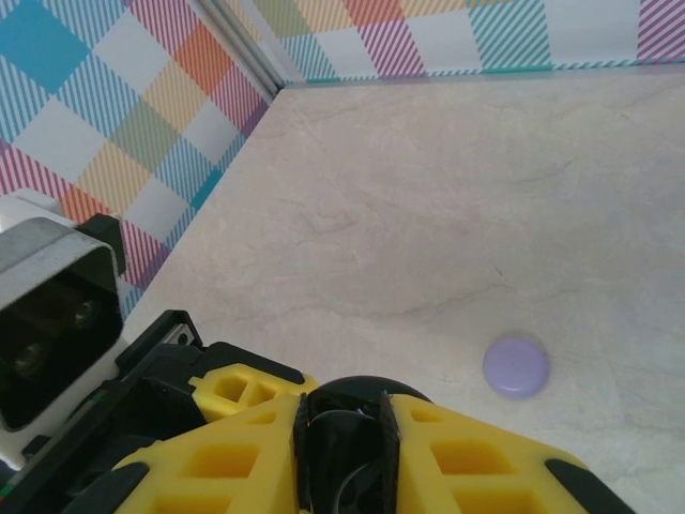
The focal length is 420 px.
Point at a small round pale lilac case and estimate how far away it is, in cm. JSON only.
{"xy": [517, 367], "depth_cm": 33.6}
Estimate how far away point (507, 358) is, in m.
0.343
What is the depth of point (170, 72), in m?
0.692
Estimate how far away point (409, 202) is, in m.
0.500
